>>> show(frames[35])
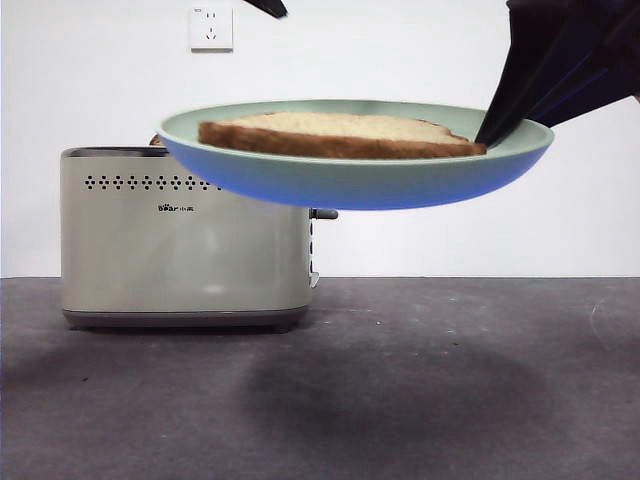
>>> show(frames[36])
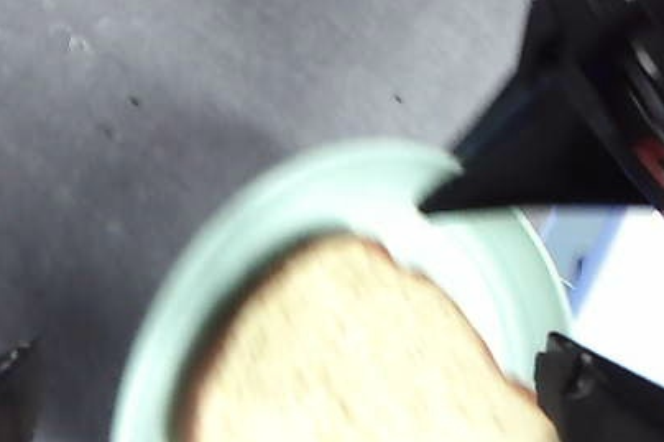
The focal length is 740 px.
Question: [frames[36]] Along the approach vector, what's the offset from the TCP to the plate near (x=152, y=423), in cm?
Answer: ~6.2 cm.

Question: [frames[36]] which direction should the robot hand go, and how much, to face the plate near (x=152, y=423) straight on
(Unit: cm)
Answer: Left by 4.0 cm, then down by 5.9 cm.

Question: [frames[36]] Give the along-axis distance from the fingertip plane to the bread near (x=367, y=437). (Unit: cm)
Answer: ~7.0 cm.

